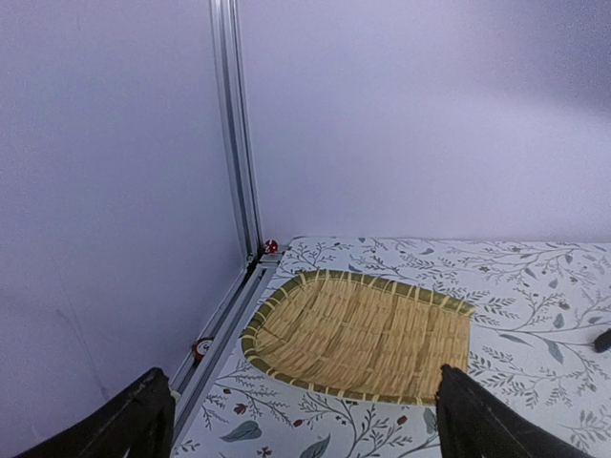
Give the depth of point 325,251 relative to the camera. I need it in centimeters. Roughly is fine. around 49 centimeters
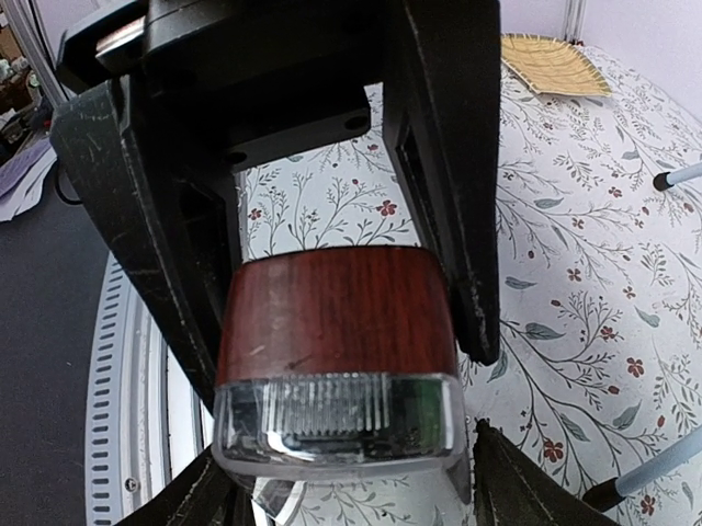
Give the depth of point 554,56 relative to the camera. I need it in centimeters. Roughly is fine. around 51 centimeters
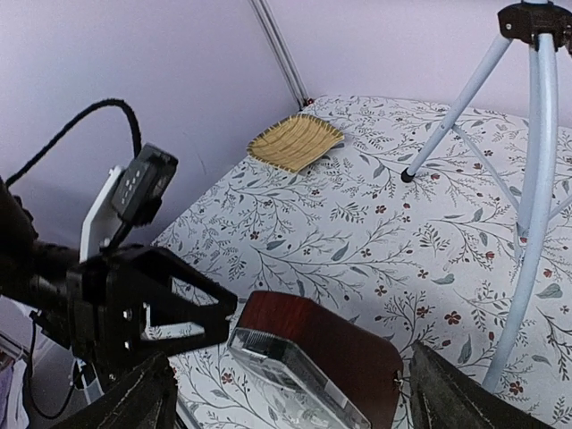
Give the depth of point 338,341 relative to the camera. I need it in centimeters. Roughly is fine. around 16 centimeters
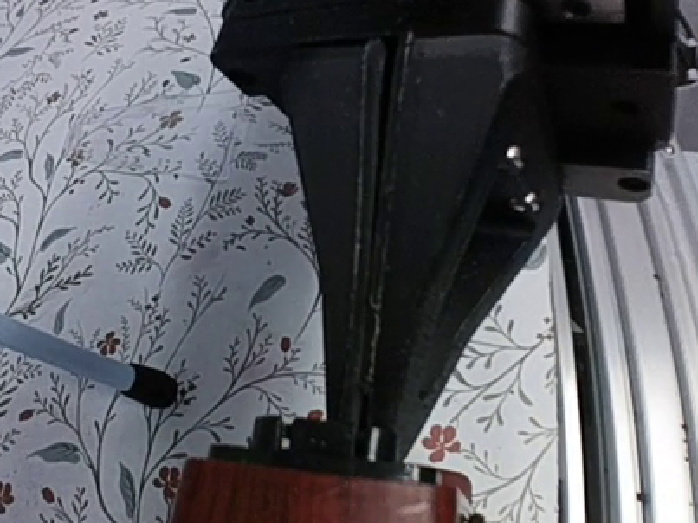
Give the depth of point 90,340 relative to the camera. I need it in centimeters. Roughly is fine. around 31 centimeters
